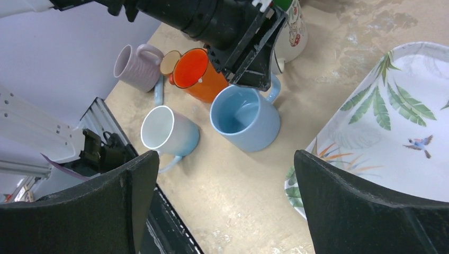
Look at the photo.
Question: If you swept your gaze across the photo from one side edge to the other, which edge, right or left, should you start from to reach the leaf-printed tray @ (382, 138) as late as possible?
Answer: Left

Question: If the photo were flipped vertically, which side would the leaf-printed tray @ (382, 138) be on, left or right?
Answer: Right

